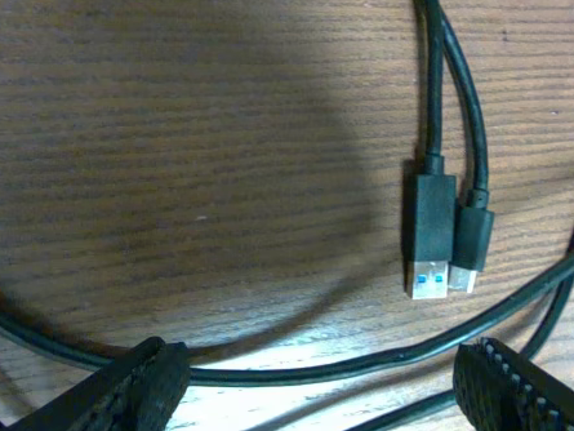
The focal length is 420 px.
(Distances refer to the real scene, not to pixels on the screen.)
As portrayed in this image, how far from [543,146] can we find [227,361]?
0.425 ft

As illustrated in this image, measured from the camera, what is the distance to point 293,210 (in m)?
0.124

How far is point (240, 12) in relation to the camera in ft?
0.385

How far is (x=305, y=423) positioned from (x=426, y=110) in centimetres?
10.5

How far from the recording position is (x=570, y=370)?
0.151 metres

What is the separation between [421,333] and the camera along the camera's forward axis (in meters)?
0.135

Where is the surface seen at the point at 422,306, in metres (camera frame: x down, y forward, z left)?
(0.030, 0.135, -0.045)

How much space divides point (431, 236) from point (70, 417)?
0.100 meters

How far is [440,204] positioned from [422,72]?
0.140 feet

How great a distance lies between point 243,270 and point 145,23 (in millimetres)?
71

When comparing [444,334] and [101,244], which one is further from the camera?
[444,334]

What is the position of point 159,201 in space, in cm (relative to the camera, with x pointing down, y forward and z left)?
(-0.4, 11.6, 3.4)

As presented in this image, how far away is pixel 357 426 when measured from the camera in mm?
132

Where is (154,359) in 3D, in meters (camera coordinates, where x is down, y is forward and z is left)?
(0.032, 0.095, 0.029)

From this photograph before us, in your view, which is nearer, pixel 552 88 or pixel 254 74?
pixel 254 74

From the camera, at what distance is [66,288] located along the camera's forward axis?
0.112m

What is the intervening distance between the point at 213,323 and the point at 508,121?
0.385 ft

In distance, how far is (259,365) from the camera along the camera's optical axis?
4.88 inches

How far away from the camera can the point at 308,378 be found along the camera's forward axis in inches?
4.90

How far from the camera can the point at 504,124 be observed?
0.453 ft
